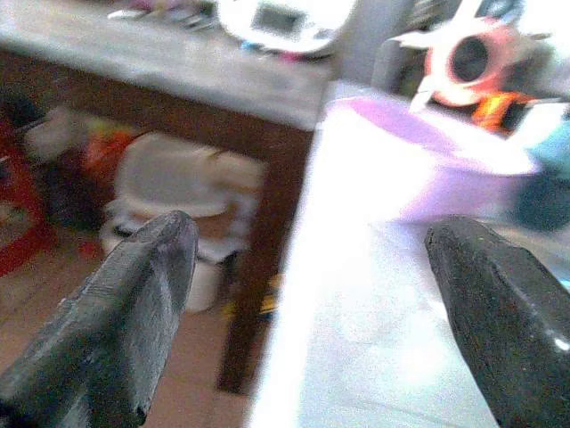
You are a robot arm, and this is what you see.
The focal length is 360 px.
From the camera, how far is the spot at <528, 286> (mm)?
66
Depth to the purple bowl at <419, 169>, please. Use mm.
231
